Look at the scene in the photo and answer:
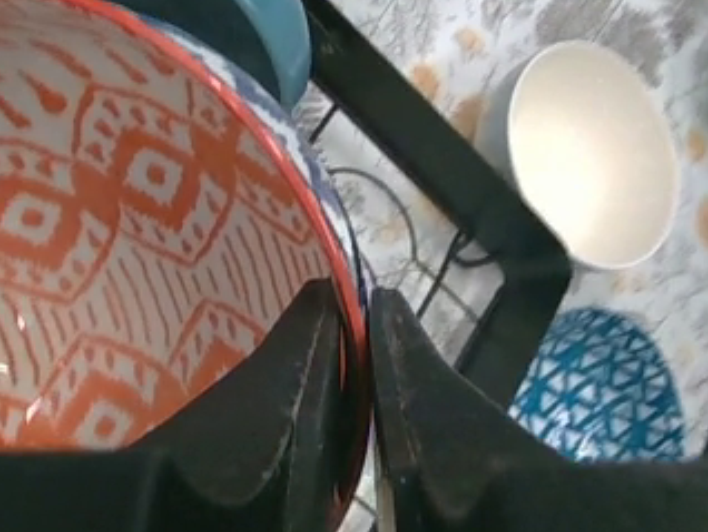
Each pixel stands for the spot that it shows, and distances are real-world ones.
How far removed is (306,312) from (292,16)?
0.632 feet

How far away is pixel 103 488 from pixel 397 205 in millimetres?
412

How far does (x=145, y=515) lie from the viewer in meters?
0.039

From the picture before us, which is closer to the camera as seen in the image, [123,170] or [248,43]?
[123,170]

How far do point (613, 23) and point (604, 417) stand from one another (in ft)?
0.837

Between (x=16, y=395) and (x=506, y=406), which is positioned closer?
(x=16, y=395)

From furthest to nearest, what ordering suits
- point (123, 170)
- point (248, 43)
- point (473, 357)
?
point (473, 357)
point (248, 43)
point (123, 170)

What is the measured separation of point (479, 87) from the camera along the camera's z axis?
484 mm

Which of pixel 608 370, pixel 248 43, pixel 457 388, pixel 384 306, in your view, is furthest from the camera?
pixel 608 370

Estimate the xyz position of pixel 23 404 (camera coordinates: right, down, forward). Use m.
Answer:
(-0.067, 0.028, 0.180)

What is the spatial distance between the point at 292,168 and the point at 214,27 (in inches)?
7.24

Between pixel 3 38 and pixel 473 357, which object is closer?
pixel 3 38

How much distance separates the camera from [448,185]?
41.0cm

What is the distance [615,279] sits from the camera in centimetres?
51.8

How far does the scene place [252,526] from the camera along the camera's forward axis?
58mm

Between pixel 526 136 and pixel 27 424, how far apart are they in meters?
0.369

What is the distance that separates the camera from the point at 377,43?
45.3 cm

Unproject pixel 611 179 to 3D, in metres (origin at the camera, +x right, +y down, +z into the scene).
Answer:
(0.145, -0.049, 0.488)

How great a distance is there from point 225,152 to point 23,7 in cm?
4.2

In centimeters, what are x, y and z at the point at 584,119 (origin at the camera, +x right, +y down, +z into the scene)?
(12.9, -8.2, 48.1)

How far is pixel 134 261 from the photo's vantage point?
17.6 cm

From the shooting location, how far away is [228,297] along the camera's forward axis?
17.3 centimetres

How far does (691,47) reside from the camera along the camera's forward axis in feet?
1.923
